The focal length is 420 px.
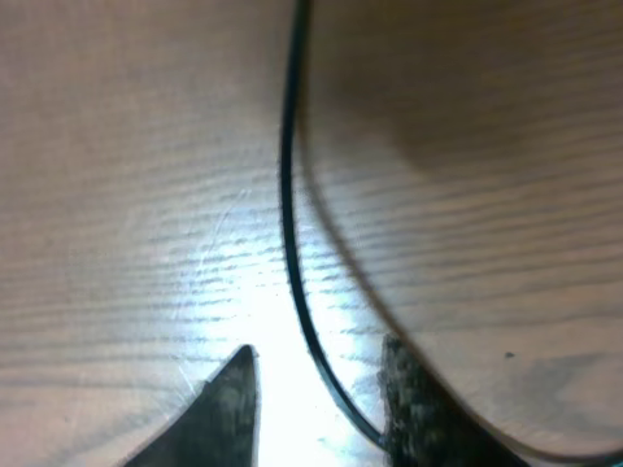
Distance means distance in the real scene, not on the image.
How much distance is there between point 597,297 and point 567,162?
55mm

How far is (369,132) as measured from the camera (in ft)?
0.472

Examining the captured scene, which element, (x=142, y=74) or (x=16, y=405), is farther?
(x=16, y=405)

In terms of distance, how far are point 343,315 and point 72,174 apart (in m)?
0.117

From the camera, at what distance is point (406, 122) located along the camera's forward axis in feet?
0.465

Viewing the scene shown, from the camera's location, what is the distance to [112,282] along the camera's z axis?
0.170 m

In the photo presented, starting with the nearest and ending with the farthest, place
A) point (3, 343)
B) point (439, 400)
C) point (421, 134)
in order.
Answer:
point (439, 400) → point (421, 134) → point (3, 343)

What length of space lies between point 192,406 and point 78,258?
12.7 cm

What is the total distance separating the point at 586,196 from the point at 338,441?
142 millimetres

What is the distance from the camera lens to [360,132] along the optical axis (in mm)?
144

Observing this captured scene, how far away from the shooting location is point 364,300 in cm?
16.5

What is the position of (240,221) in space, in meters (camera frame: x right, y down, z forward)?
(-0.026, -0.005, 0.157)

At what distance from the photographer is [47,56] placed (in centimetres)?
14.3

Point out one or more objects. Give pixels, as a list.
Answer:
- thin black flexible cord (286, 195)

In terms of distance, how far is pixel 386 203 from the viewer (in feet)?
0.496

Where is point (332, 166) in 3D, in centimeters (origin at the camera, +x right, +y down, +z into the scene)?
(0.8, -2.4, 14.8)

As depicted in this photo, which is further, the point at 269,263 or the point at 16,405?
the point at 16,405

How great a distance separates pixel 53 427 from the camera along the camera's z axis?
19.8 centimetres
